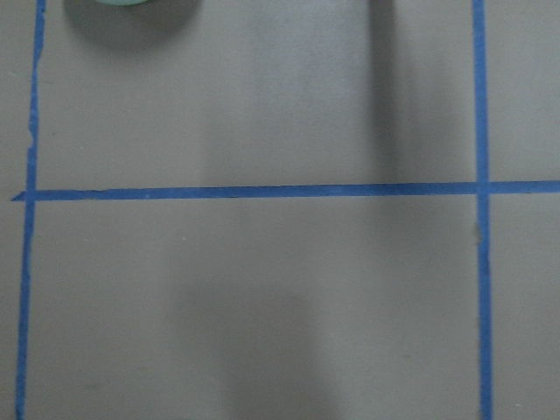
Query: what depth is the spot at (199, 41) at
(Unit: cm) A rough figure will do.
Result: Around 37 cm
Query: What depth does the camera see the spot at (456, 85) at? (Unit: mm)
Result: Around 342 mm
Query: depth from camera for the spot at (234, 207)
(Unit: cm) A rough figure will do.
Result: Around 36 cm
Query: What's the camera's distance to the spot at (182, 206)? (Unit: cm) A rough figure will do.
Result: Around 36 cm
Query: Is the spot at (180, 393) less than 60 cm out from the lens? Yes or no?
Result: Yes
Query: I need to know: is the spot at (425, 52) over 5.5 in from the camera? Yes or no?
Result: Yes
